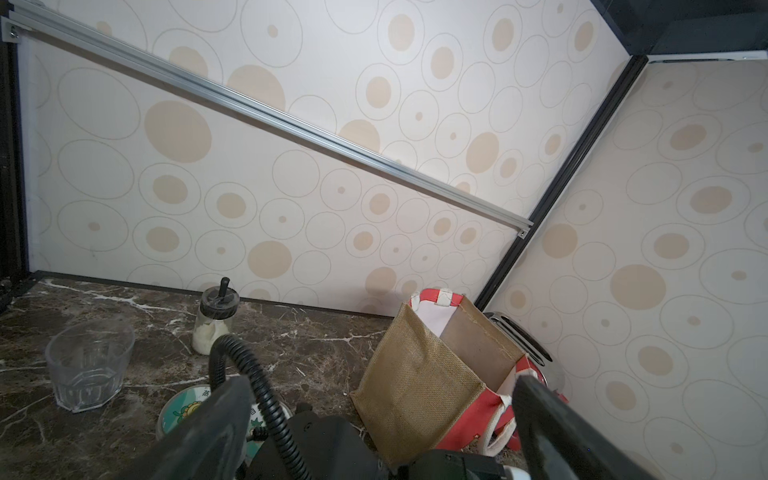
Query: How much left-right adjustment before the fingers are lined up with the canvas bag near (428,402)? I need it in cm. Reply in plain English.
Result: Looks like 7.6 cm right.
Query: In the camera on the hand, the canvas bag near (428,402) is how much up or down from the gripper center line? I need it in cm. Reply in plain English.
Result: About 32.7 cm down.
